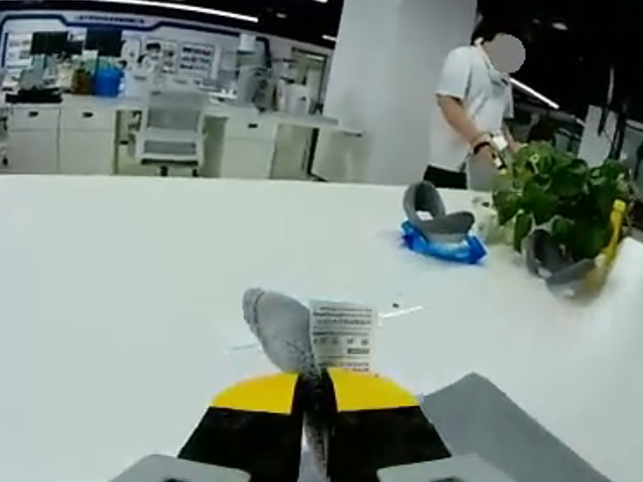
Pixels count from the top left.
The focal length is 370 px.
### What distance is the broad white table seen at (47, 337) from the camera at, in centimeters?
28.7 centimetres

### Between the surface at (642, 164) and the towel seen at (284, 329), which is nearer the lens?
the towel seen at (284, 329)

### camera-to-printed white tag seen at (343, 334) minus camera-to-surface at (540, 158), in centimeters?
-64.7 centimetres

